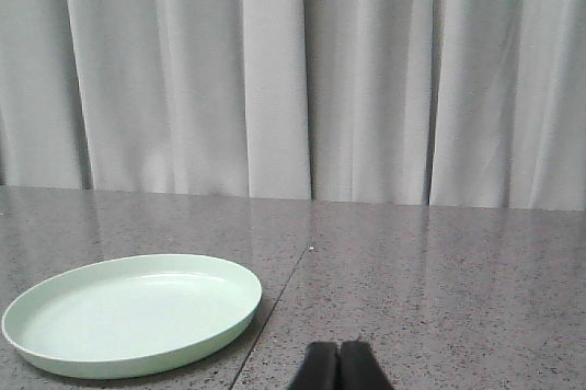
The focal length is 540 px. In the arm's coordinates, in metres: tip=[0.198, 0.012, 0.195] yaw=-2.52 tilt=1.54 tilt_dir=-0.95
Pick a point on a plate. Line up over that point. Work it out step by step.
Plate: pixel (133, 312)
Spot straight below the gripper: below the image
Offset right in the image ≈ -0.158 m
Offset up in the image ≈ 0.272 m
Image right, in the arm's axes = (cos(yaw), sin(yaw)) = (cos(-2.52), sin(-2.52)) = (-0.813, -0.582)
Image up, in the arm's axes = (-sin(yaw), cos(yaw)) = (0.582, -0.813)
Move = offset right · image right + offset up · image up = -0.158 · (-0.813, -0.582) + 0.272 · (0.582, -0.813) = (0.287, -0.129) m
Goal = tip + move = (0.198, 0.012) + (0.287, -0.129) = (0.485, -0.117) m
Length of the move = √(0.287² + (-0.129)²) = 0.315 m
Lined up to begin with (within 0.02 m)? 0.315 ≥ 0.02, so no
